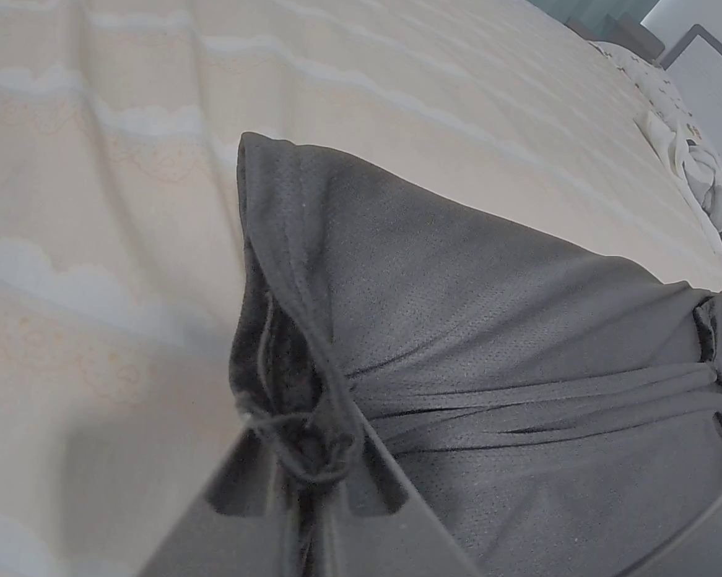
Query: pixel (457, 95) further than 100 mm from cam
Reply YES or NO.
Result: YES
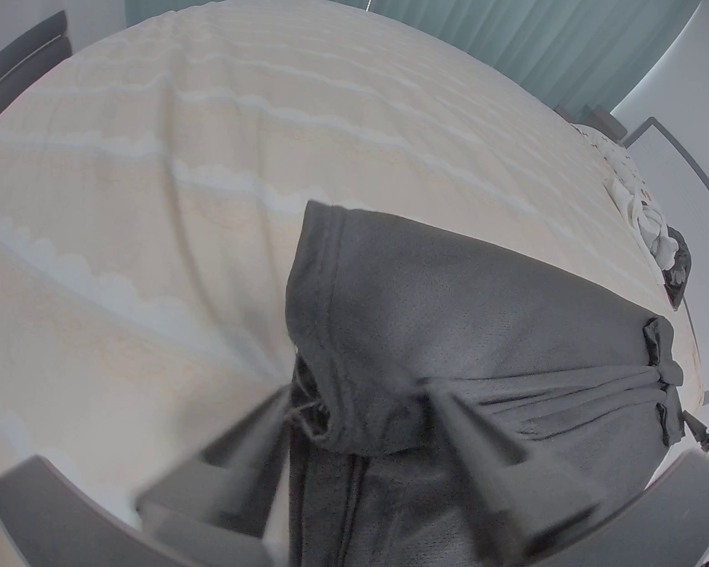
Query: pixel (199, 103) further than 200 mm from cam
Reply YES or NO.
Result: NO
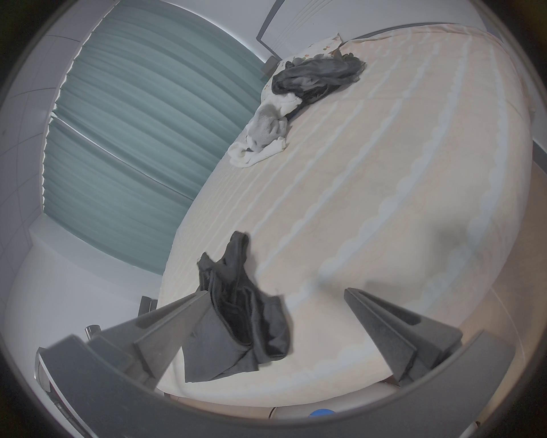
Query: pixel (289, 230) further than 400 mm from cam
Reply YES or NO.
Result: NO
